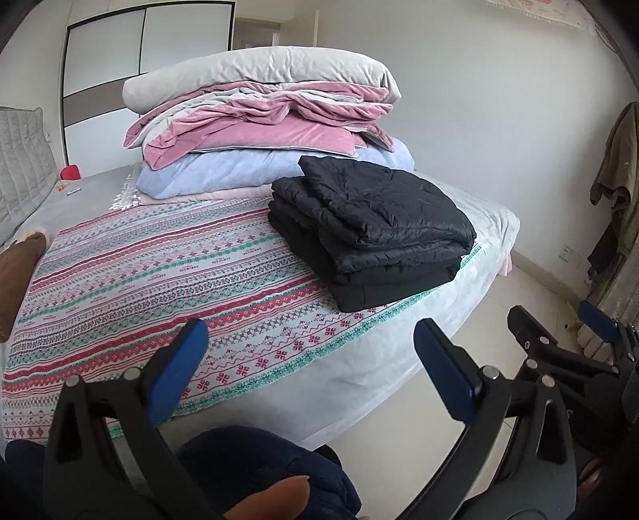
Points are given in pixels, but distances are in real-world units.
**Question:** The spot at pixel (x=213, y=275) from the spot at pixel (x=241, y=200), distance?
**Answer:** The distance is about 35.8 centimeters.

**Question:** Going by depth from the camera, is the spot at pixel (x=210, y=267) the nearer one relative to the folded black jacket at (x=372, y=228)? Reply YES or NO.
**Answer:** NO.

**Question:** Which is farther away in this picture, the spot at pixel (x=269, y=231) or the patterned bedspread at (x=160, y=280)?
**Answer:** That's the spot at pixel (x=269, y=231).

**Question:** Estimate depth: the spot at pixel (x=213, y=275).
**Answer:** The depth is 42.2 centimeters.

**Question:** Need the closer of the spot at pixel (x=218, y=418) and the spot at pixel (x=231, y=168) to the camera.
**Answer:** The spot at pixel (x=218, y=418) is closer to the camera.

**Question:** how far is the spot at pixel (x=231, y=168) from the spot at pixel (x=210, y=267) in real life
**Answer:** Estimated: 36.7 centimeters.

